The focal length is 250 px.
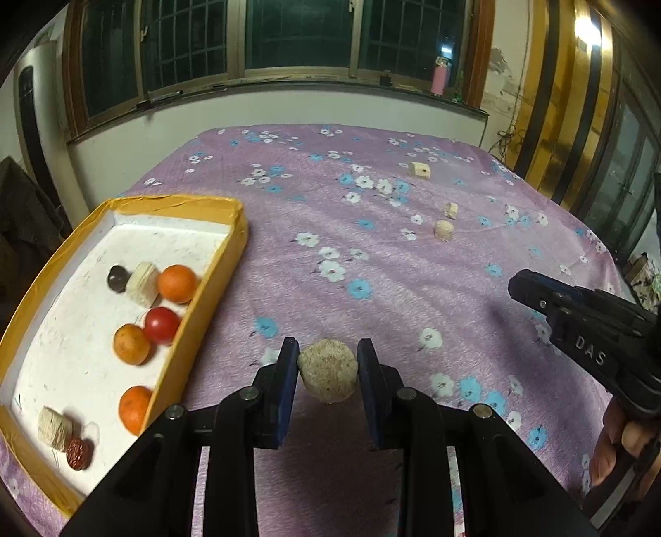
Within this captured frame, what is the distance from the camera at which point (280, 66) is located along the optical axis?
94.5 centimetres

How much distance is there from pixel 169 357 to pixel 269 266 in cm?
12.5

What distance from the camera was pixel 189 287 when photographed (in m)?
0.175

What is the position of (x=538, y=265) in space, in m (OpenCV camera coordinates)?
(0.281, -0.019, 0.253)

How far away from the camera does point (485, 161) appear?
0.463m

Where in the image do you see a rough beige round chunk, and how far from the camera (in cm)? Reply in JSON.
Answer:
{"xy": [328, 376], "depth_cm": 10.2}

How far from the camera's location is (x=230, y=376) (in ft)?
0.497

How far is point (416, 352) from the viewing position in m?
0.172

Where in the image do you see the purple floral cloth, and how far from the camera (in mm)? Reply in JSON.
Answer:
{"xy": [372, 289], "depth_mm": 210}

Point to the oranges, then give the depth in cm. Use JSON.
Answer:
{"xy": [177, 283], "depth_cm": 16.9}

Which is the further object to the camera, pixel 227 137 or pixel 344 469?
pixel 227 137

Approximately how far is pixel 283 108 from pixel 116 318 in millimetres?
1206

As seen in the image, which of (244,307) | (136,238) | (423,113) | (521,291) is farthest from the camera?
(423,113)

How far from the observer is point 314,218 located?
275 millimetres

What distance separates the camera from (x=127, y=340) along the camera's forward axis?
13.1cm

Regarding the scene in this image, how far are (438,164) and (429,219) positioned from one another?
0.733 feet

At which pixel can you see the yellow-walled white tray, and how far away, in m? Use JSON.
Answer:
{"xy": [194, 330], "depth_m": 0.145}

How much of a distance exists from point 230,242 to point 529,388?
272 mm

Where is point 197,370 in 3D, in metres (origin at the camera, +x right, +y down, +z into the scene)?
(-0.089, 0.062, 0.151)

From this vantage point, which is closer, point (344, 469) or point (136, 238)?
point (344, 469)

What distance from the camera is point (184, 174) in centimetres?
36.2
